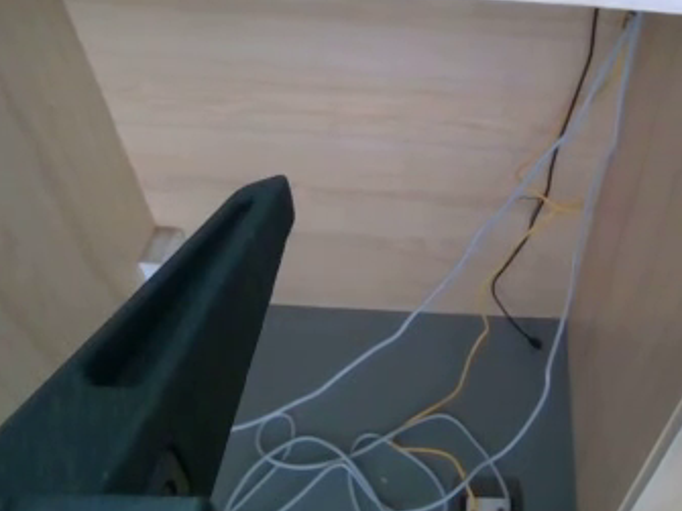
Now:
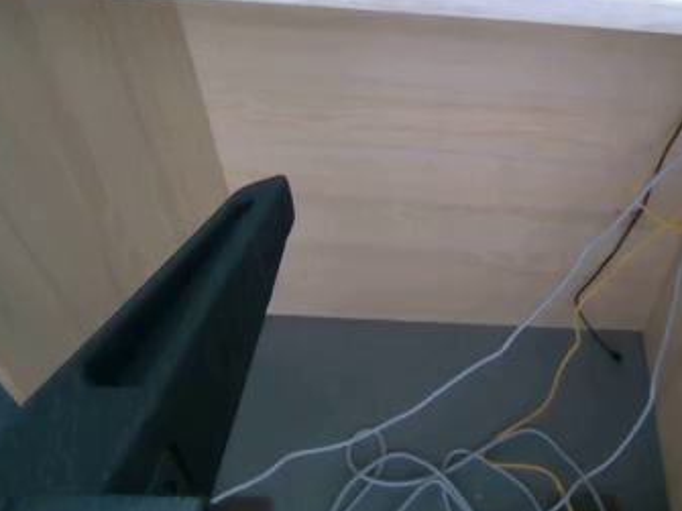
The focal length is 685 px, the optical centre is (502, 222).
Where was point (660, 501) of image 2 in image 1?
[566, 486]
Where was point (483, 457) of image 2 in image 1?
[391, 441]
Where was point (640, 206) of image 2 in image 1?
[543, 191]
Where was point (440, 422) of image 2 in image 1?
[352, 406]
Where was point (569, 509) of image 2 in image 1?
[469, 493]
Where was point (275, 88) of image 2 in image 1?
[166, 71]
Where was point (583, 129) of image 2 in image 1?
[476, 112]
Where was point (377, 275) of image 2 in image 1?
[293, 260]
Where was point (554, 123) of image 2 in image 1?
[446, 106]
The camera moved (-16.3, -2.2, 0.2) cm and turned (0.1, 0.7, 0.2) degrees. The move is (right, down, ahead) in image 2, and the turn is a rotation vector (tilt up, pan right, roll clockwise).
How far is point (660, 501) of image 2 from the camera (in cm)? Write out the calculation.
Match in image 1: (566, 486)
Lens distortion: small
With the camera's turn undone = (566, 486) rotated by (-0.1, -0.7, -0.2) degrees = (559, 487)
Disparity in x = 559 - 660 = -101 px
Pixels from centre = 559 - 502 = 57 px
Depth = (focal length * move right - pixels from centre * move ahead) / disparity = (685 * (-16.3) - 57 * 0.2) / (-101) = (-11165.5 - 11.4) / (-101) = -11176.9 / (-101) = 110.7 cm
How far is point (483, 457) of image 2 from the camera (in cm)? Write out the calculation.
Match in image 1: (391, 441)
Lens distortion: small
With the camera's turn undone = (391, 441) rotated by (-0.1, -0.7, -0.2) degrees = (383, 443)
Disparity in x = 383 - 483 = -100 px
Pixels from centre = 383 - 502 = -119 px
Depth = (focal length * move right - pixels from centre * move ahead) / disparity = (685 * (-16.3) - (-119) * 0.2) / (-100) = (-11165.5 - (-23.8)) / (-100) = -11141.7 / (-100) = 111.4 cm
